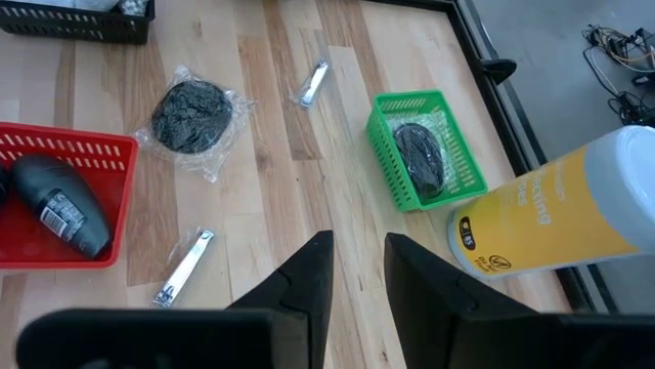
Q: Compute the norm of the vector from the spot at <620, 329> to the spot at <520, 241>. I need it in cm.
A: They're about 34.9 cm apart.
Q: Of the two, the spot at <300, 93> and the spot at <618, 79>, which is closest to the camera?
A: The spot at <300, 93>, by the look of it.
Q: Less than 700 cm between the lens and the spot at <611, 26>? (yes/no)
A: yes
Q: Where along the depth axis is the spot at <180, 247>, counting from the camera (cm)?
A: Roughly 32.4 cm from the viewpoint.
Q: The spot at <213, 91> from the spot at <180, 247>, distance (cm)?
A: That's roughly 18.6 cm.
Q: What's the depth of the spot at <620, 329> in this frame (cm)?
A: The camera is 3.5 cm from the spot at <620, 329>.
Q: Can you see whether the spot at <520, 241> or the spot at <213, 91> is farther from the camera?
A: The spot at <213, 91>, it's more distant.
